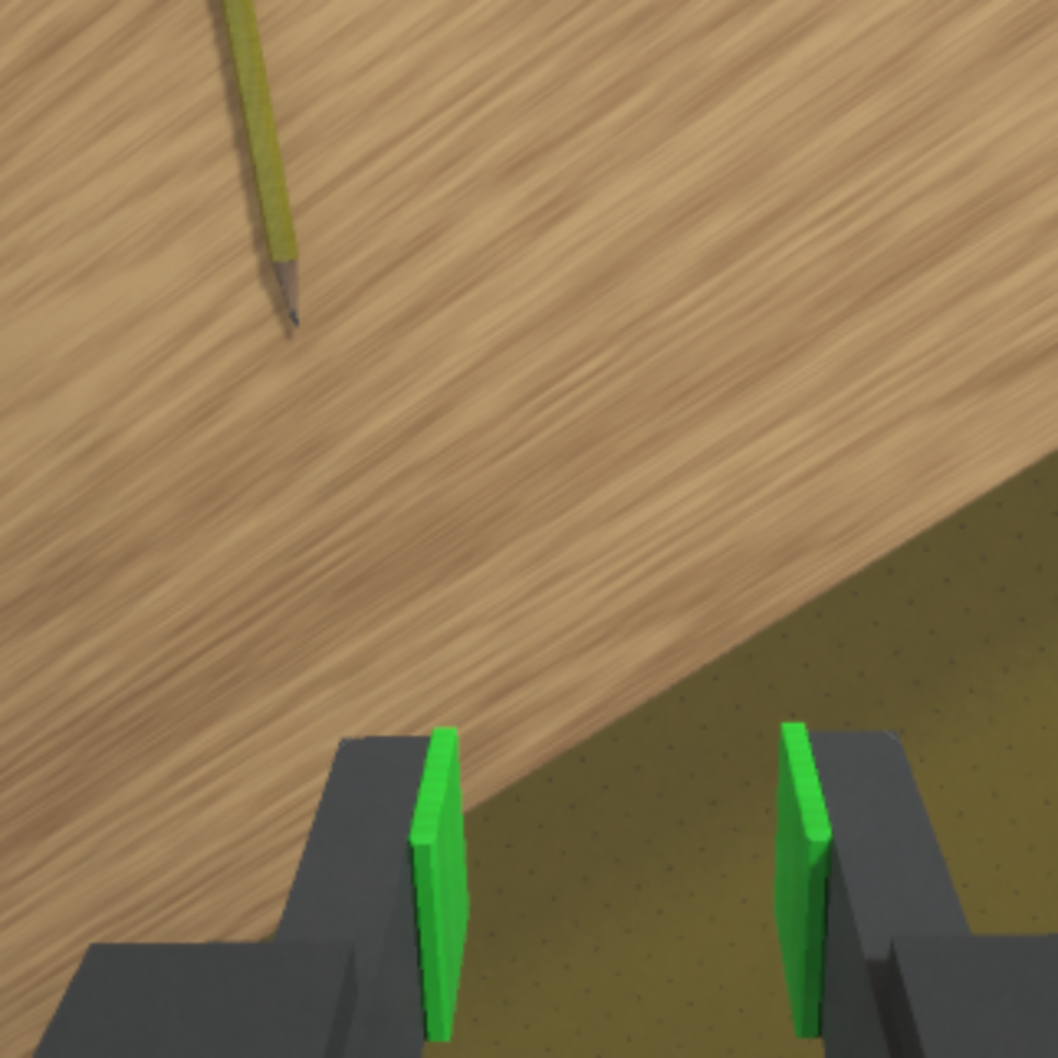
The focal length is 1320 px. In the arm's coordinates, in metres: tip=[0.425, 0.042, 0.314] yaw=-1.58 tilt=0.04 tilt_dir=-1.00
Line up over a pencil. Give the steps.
Pencil: at (244, 41)
Going straight down, the gripper lands at: (582, 278)
Offset right in the picture ≈ -0.083 m
Offset up in the picture ≈ 0.064 m
Picture right, in the arm's axes = (cos(yaw), sin(yaw)) = (cos(-1.58), sin(-1.58)) = (-0.009, -1.000)
Picture up, in the arm's axes = (-sin(yaw), cos(yaw)) = (1.000, -0.009)
Move = offset right × picture right + offset up × picture up = -0.083 × (-0.009, -1.000) + 0.064 × (1.000, -0.009) = (0.065, 0.082) m
New position = tip + move = (0.425, 0.042) + (0.065, 0.082) = (0.490, 0.124) m
Distance to move = √(0.065² + 0.082²) = 0.105 m
Lined up already (within 0.02 m)? 0.105 ≥ 0.02, so no
